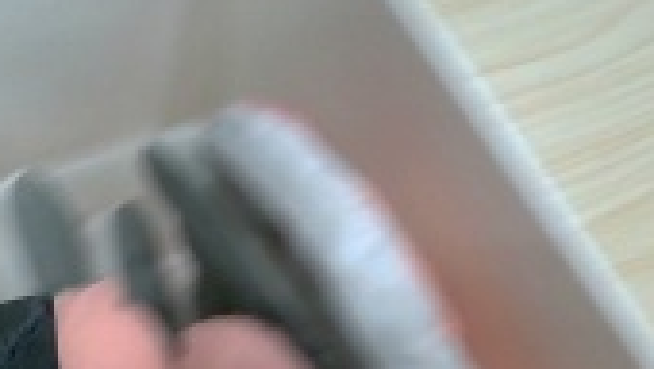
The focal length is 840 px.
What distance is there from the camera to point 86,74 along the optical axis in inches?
10.34

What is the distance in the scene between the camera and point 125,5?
0.250 m

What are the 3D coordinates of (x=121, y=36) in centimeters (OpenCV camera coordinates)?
(-6.2, -4.4, 25.8)

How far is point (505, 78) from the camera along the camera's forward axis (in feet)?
1.224

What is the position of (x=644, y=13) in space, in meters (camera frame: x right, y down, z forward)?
(0.154, -0.082, 0.423)

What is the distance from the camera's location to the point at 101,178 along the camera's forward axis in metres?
0.291

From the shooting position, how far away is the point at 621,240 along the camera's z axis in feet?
1.140

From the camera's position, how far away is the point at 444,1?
0.384 meters

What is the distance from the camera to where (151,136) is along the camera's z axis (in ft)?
0.980

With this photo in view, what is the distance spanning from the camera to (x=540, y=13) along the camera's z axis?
1.312 feet

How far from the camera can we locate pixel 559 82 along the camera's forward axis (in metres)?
0.382
